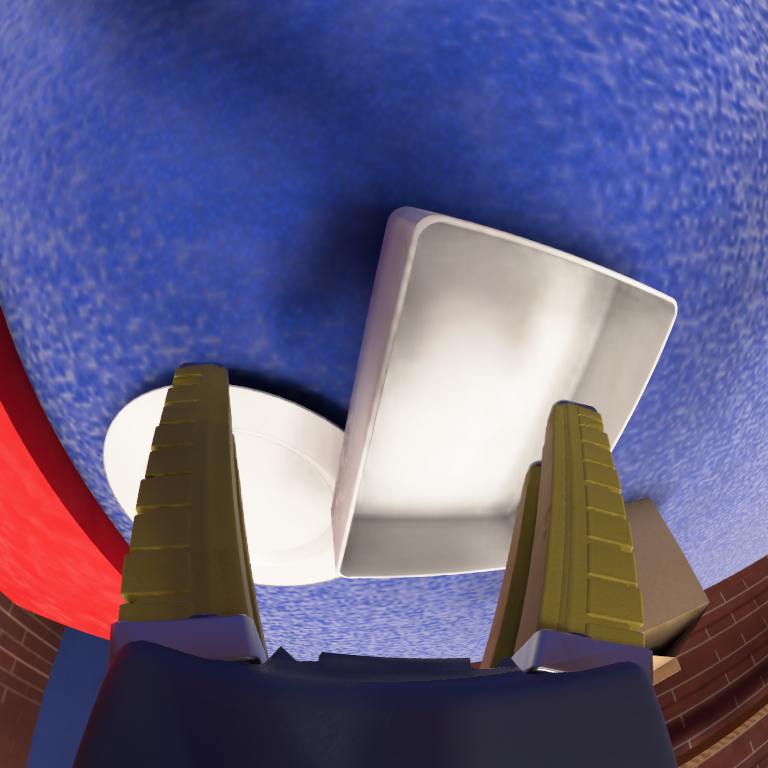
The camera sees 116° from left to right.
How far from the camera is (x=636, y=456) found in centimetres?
31.3

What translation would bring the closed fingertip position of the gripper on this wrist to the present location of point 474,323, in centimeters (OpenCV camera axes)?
(5.1, -5.3, 6.9)

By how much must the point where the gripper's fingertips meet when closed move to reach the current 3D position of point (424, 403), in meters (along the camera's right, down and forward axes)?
(0.024, -0.005, 0.091)

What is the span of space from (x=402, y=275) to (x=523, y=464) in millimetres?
205

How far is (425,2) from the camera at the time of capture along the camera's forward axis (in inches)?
4.97

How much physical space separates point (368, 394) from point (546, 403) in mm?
147

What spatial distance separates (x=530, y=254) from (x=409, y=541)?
0.212m

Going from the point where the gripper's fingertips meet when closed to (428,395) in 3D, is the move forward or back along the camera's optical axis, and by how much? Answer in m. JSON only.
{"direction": "forward", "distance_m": 0.088}

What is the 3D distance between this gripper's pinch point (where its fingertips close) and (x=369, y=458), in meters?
0.111

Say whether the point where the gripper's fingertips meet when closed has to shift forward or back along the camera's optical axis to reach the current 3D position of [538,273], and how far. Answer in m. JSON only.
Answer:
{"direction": "forward", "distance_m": 0.058}

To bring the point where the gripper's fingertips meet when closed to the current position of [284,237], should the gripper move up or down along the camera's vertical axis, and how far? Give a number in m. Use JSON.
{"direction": "up", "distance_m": 0.100}

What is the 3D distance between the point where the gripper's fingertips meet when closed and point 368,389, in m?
0.035

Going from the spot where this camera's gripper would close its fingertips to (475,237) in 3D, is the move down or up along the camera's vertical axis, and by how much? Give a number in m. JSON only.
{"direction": "up", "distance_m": 0.096}

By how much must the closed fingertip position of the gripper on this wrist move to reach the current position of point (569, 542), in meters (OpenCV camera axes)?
(0.040, 0.018, -0.072)

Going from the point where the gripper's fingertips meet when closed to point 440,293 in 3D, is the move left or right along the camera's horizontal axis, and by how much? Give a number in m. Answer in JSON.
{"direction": "right", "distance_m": 0.029}

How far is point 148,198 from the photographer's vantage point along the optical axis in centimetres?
17.5

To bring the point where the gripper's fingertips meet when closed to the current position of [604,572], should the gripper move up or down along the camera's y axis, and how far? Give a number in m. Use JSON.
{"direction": "down", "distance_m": 0.022}

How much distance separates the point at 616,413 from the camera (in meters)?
0.207

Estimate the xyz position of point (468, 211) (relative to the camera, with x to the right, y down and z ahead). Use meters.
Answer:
(0.047, -0.097, 0.194)

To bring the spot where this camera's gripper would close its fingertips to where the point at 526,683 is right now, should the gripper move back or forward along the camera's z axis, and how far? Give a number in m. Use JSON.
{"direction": "back", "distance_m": 0.104}
